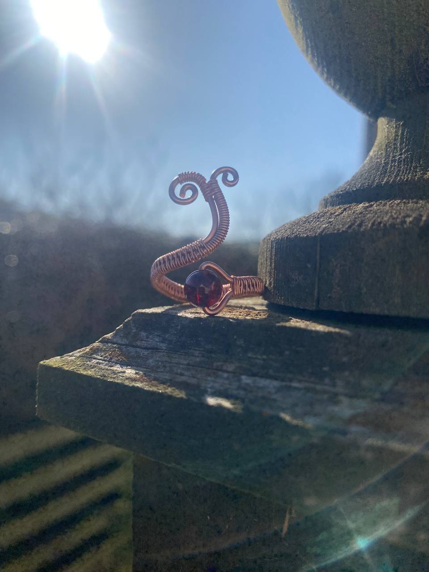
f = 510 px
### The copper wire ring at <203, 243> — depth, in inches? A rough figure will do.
about 4 inches

